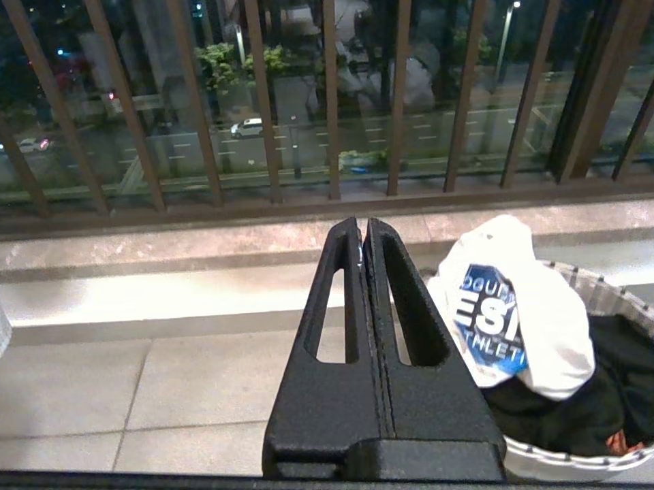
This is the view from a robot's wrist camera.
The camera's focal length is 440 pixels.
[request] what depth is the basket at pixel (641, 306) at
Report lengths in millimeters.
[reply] about 710 millimeters
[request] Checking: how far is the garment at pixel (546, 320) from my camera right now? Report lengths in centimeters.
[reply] about 59.5 centimeters
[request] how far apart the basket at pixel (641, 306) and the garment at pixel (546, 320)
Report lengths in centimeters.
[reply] about 24.0 centimeters
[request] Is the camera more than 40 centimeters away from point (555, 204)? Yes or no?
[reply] yes
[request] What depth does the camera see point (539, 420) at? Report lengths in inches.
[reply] about 24.6 inches
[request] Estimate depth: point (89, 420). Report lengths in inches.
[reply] about 37.8 inches
